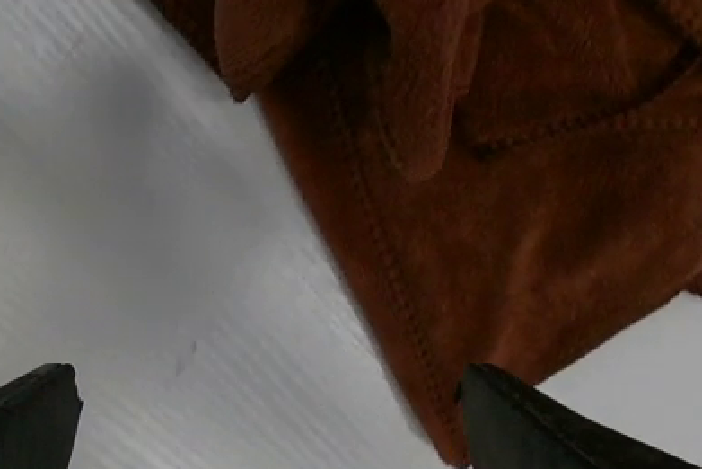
How far is the fingertip position from the brown towel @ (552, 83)? Report lengths in cm. Answer: 12.5 centimetres
